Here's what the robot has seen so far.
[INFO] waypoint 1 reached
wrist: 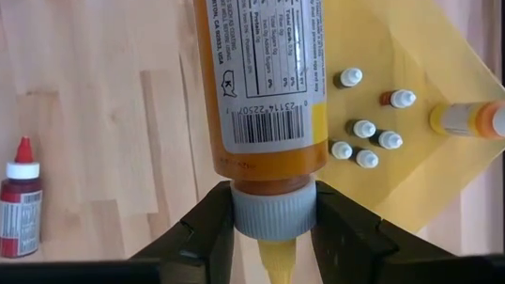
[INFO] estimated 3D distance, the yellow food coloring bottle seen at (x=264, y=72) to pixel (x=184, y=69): 271 mm.
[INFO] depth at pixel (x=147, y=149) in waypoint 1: 331 mm.
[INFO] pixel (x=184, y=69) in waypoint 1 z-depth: 326 mm.
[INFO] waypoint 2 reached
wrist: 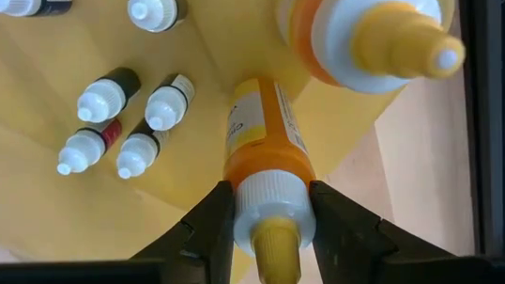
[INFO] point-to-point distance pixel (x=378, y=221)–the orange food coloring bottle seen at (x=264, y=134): 53 mm.
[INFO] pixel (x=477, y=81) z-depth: 167 mm.
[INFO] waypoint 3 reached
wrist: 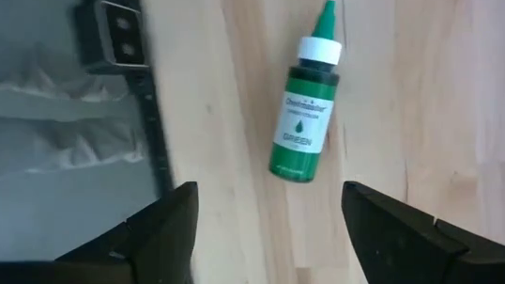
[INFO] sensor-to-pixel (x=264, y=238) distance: 258 mm.
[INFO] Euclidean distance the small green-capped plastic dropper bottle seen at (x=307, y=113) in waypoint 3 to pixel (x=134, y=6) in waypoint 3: 156 mm.
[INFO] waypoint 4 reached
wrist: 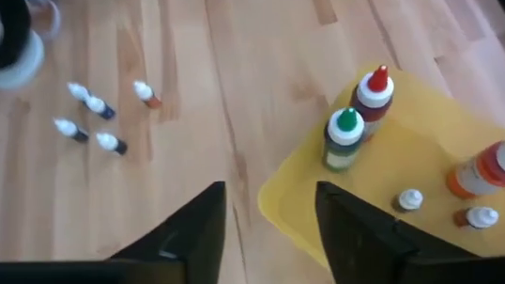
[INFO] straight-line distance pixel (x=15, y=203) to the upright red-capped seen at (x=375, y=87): 441 mm.
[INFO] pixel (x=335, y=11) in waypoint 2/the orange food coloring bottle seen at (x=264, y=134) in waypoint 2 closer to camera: Pixel (x=335, y=11) in waypoint 2.
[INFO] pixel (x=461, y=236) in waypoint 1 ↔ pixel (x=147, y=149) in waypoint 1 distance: 382 mm.
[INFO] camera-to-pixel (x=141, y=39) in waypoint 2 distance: 162 mm.
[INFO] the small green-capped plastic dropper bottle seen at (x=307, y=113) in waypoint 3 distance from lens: 197 mm.
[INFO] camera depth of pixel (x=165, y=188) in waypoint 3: 271 mm.
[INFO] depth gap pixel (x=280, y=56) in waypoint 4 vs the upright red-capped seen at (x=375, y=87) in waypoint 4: 142 mm.
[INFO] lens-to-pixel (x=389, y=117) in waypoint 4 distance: 344 mm.
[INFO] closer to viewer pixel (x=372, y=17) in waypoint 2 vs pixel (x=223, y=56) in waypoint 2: Pixel (x=372, y=17) in waypoint 2.
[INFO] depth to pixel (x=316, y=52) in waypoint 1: 77 mm.
